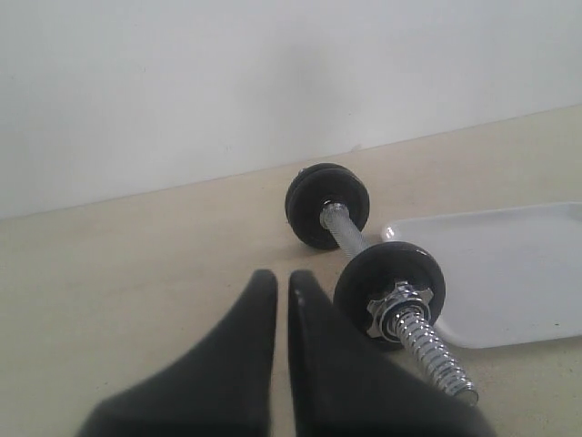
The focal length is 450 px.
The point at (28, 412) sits 35.0 cm from the camera.
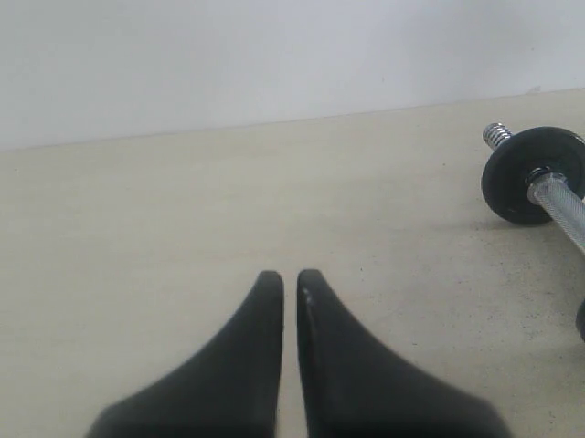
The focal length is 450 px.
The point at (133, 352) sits 34.0 cm from the camera.
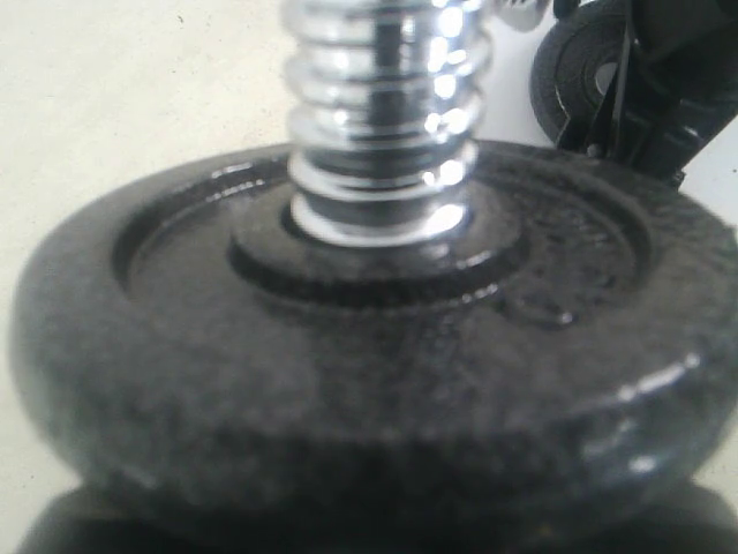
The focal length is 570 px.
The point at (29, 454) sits 32.9 cm from the camera.
